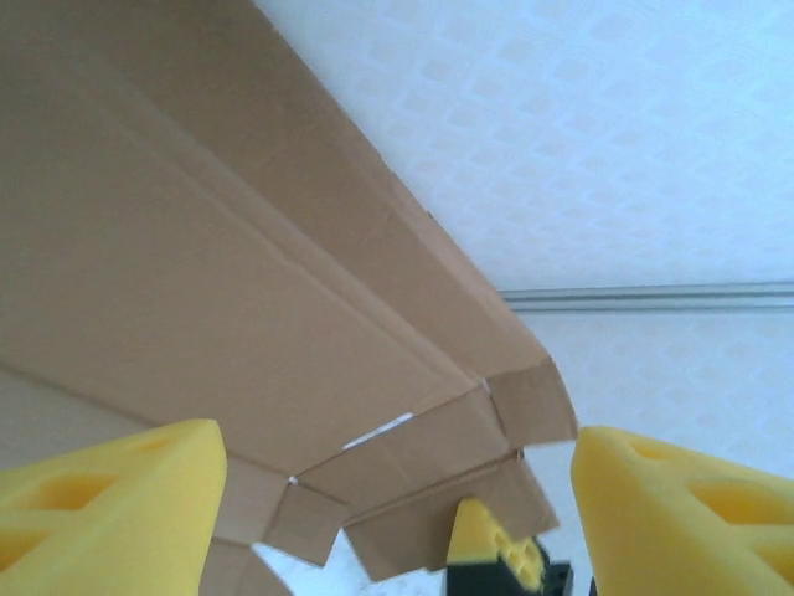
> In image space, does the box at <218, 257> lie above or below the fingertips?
above
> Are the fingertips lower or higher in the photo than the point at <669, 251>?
lower
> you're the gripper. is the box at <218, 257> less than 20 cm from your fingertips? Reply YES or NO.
YES
